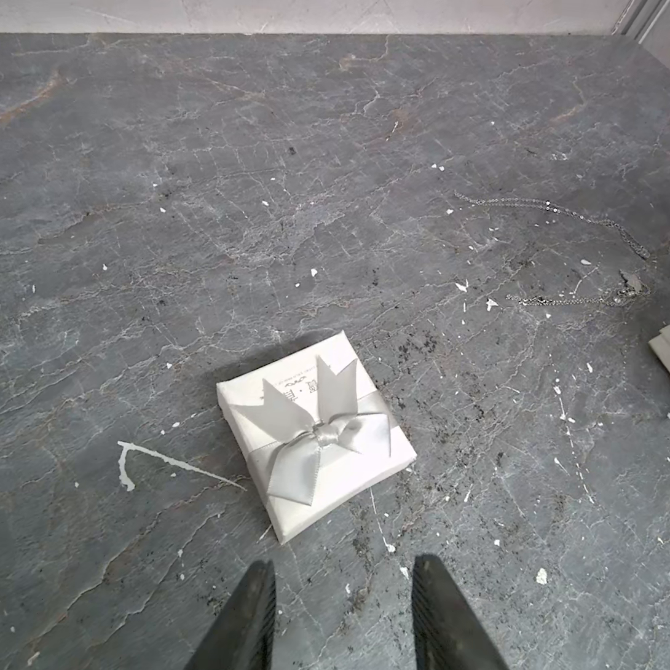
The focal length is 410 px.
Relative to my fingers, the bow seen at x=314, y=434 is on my left.
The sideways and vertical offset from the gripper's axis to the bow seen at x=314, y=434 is 14 millimeters to the left and 29 millimeters down.
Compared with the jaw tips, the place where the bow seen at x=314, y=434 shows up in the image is higher.
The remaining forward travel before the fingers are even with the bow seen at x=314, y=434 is 91 millimeters.
